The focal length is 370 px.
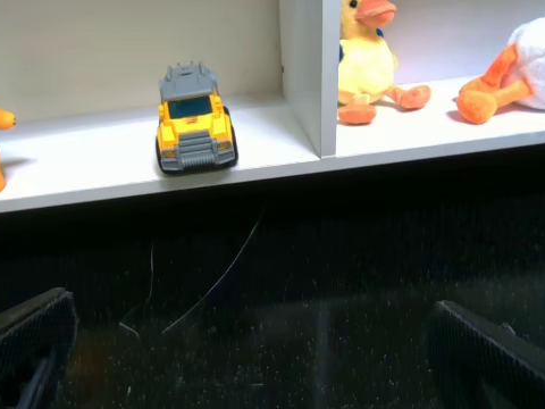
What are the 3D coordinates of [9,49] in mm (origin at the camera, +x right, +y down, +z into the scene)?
(-294, -174, 380)

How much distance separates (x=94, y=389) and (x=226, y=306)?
112 mm

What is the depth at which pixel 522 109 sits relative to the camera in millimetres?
352

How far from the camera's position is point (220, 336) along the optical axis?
10.74 inches

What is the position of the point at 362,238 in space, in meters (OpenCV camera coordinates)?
(0.085, 0.032, 0.364)

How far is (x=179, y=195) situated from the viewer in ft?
1.466

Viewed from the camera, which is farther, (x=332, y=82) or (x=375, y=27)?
(x=375, y=27)

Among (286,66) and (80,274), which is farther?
(286,66)

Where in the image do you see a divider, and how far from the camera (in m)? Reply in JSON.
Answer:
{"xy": [307, 68], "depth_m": 0.316}

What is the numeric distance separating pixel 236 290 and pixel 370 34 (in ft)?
0.854

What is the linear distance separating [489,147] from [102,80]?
40.3 cm

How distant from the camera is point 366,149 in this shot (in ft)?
1.033

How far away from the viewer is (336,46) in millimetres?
264

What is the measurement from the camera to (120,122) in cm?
40.3

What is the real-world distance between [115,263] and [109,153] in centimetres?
10.7

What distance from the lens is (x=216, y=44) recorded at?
417 mm

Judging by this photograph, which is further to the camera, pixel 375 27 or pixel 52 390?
pixel 375 27

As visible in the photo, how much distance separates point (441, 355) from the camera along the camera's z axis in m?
0.095
